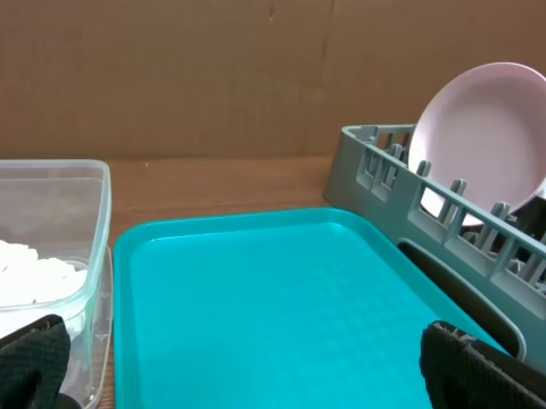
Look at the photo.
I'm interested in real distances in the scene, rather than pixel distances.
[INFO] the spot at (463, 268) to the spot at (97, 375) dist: 32 centimeters.
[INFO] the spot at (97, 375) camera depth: 24 centimeters.
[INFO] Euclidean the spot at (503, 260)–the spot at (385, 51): 43 centimeters.
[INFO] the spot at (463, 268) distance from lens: 36 centimeters.
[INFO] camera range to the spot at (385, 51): 63 centimeters.
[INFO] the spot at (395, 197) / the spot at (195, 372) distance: 28 centimeters.
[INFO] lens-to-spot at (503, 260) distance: 33 centimeters.
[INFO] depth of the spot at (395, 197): 43 centimeters.
